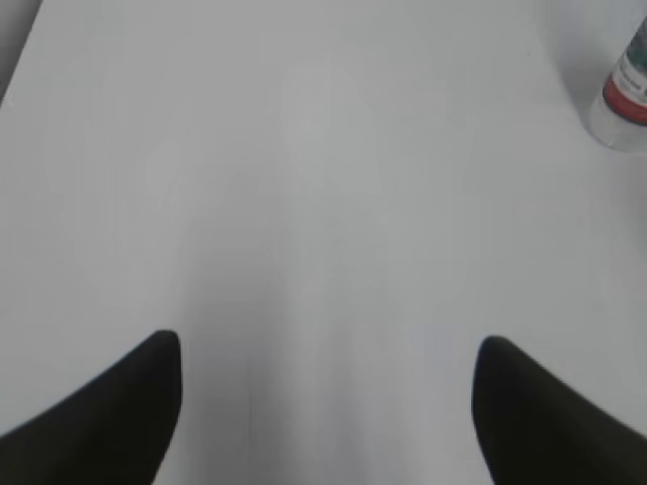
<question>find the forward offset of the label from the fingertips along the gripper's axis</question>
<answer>It's 0.212 metres.</answer>
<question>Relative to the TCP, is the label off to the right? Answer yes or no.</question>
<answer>Yes.</answer>
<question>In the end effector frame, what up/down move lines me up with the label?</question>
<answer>0.045 metres up relative to the gripper axis.</answer>
